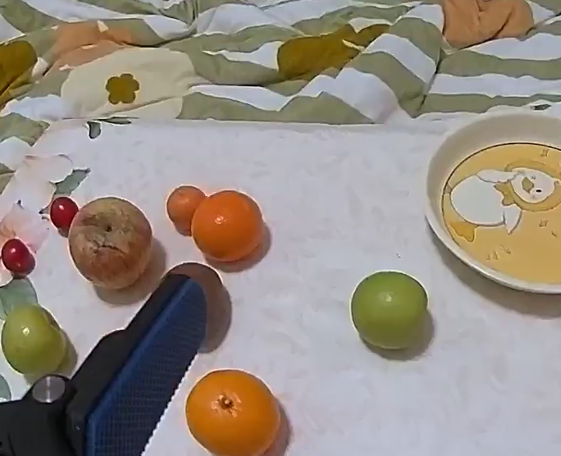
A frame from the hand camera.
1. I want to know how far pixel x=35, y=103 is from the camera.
0.911 metres
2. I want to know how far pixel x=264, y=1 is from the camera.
1.094 metres
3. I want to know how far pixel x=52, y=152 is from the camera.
0.536 metres
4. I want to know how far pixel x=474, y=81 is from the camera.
0.805 metres
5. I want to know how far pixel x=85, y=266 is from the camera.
0.368 metres
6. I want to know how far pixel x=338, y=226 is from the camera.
0.414 metres
